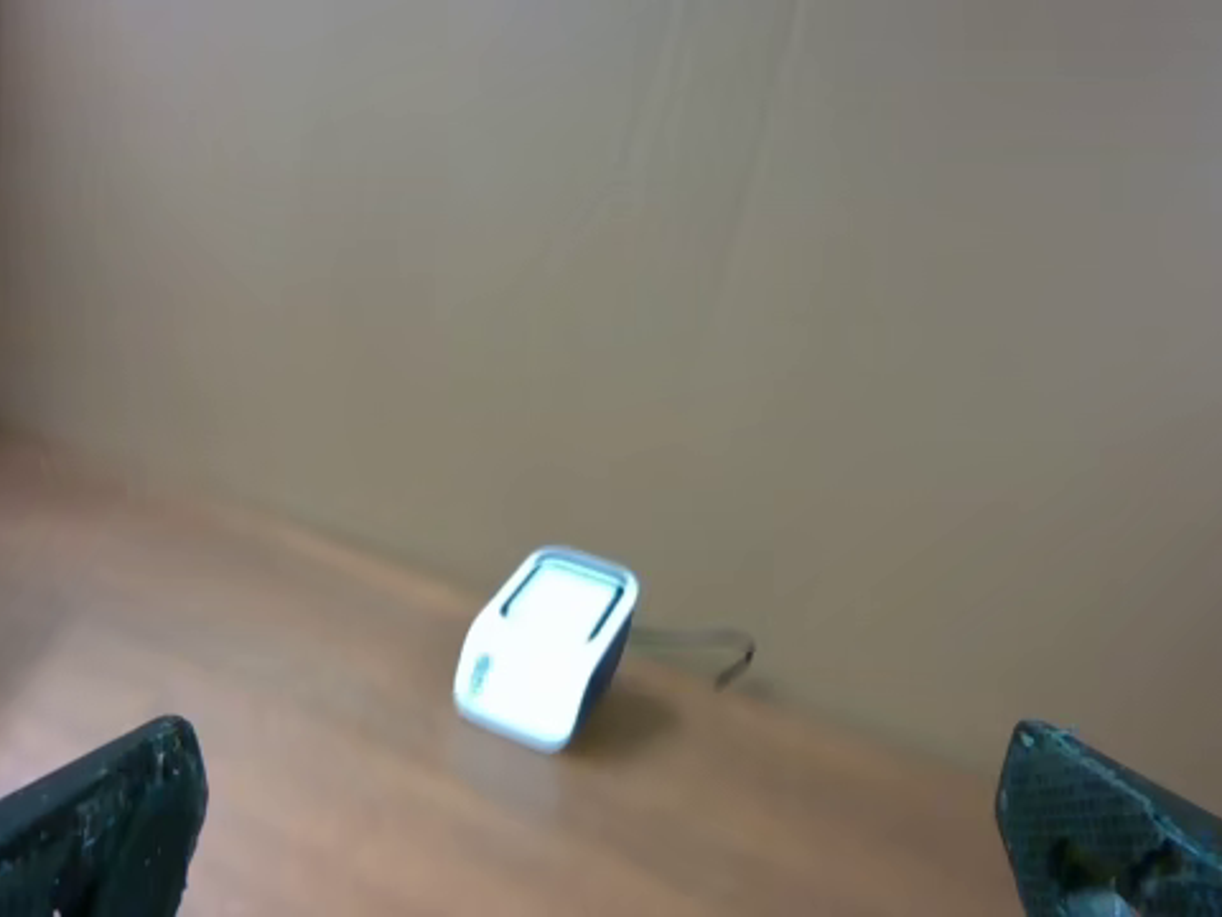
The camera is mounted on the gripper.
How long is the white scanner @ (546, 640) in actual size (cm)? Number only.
14.1
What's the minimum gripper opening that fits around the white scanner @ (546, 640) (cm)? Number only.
9.6
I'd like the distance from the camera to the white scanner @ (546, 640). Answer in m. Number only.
0.547
